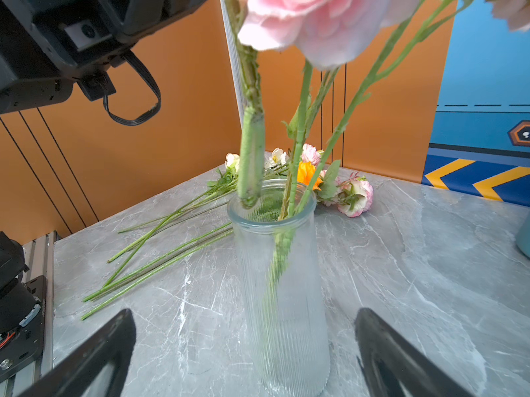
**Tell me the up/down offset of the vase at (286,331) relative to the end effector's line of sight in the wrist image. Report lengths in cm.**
Down: 9.7 centimeters.

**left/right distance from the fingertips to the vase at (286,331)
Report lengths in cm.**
Right: 3.7 centimeters.

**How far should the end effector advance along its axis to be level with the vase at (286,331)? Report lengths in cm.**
Roughly 5.7 centimeters.

